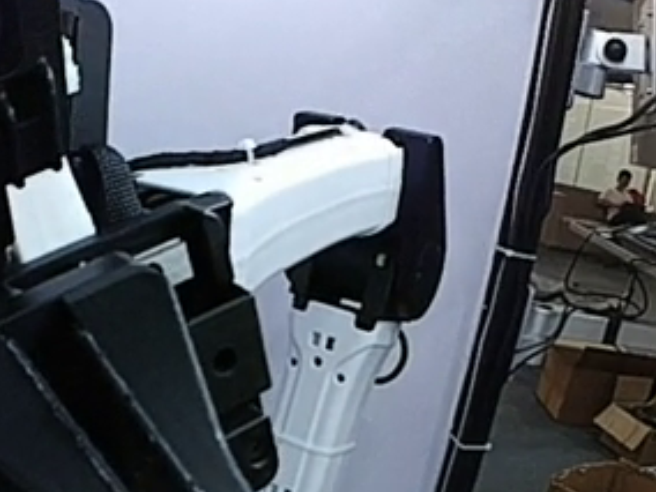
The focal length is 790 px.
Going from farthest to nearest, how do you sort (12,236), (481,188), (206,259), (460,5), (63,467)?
(481,188) → (460,5) → (206,259) → (12,236) → (63,467)

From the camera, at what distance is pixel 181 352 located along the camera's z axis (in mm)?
132

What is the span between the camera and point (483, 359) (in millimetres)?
780

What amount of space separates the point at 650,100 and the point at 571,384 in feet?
10.162

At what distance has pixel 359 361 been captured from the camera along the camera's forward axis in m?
0.491

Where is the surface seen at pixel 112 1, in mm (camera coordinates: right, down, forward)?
(-173, -204, 615)

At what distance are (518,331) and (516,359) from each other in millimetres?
28

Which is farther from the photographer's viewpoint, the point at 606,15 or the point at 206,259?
the point at 606,15

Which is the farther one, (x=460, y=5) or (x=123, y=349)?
(x=460, y=5)

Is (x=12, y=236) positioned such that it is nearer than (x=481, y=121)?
Yes

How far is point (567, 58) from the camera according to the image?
722mm

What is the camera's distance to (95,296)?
0.138 meters

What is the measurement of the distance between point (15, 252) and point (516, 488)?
2.821m

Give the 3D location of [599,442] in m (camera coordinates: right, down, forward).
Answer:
(1.229, 0.851, 3.341)

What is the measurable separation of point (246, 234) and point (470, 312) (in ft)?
1.575

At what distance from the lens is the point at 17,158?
122 millimetres

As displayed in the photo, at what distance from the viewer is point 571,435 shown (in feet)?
10.984

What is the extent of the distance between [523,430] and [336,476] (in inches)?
118.28

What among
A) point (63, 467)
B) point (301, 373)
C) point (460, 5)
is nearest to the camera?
point (63, 467)

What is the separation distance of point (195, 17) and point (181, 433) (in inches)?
22.43

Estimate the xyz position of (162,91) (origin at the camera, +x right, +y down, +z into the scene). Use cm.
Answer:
(-13.6, -13.1, 64.5)

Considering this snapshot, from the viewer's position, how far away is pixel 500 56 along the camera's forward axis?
722mm

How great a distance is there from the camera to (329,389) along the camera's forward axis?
493 millimetres
